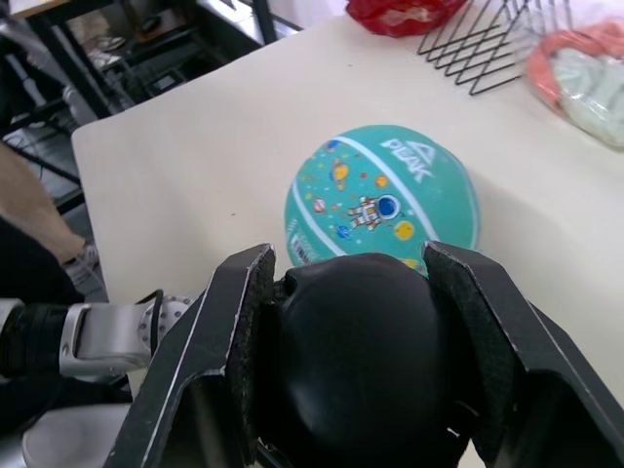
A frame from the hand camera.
what is distance of the spot at <564, 132> to the camera
No need to be exact. 469 millimeters
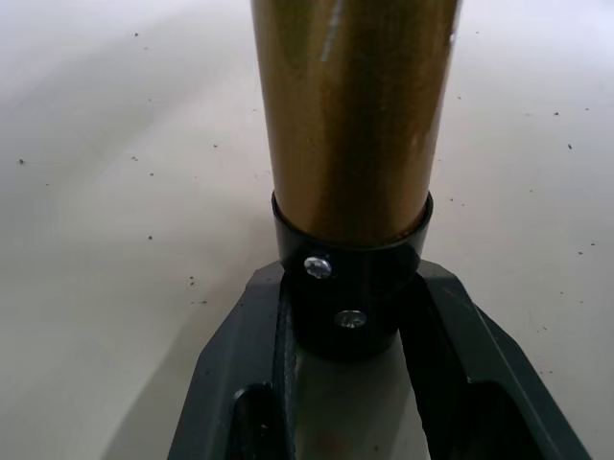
what is distance of the spot at <448, 46> to the camera
No need to be exact. 54 millimeters
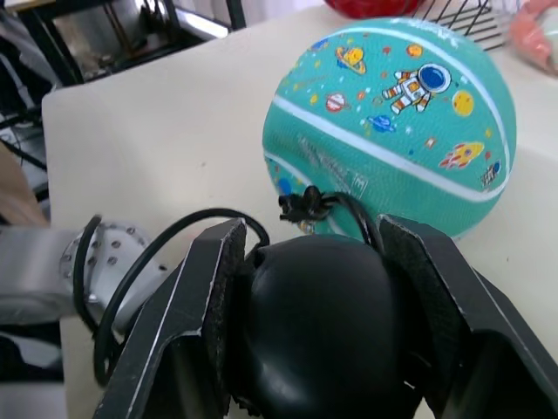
what is distance of the spot at <302, 280> to the camera
No need to be exact. 71 millimeters
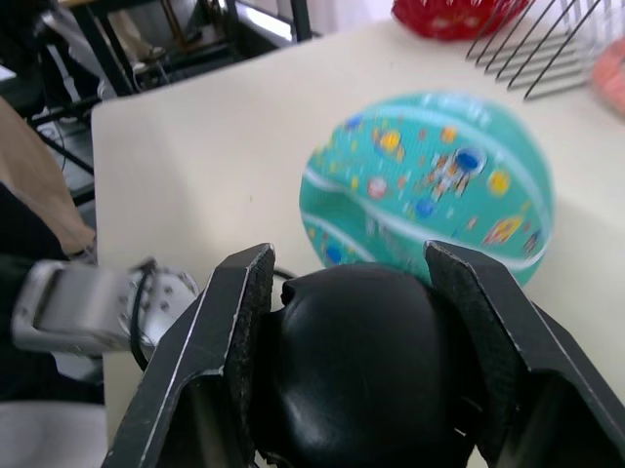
what is distance of the spot at <437, 290> to the camera
No need to be exact. 87 millimeters
